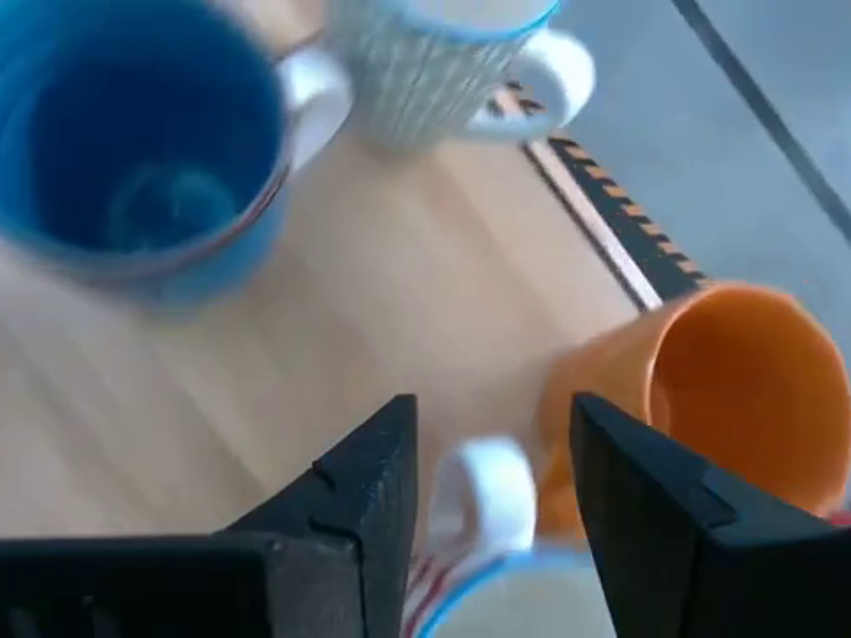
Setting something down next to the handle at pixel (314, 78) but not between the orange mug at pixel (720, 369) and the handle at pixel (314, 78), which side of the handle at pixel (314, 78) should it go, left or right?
left
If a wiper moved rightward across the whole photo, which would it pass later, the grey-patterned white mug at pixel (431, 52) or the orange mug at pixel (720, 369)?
the orange mug
